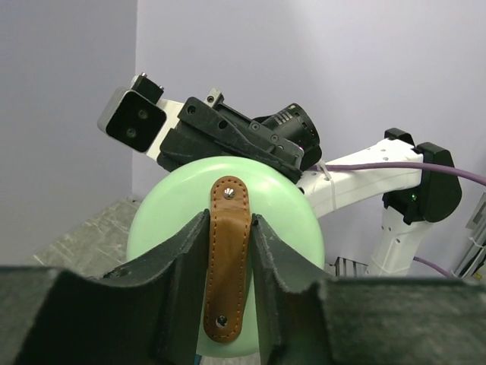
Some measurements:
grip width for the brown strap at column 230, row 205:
17 mm
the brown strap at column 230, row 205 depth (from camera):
140 mm
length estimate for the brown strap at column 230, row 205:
77 mm
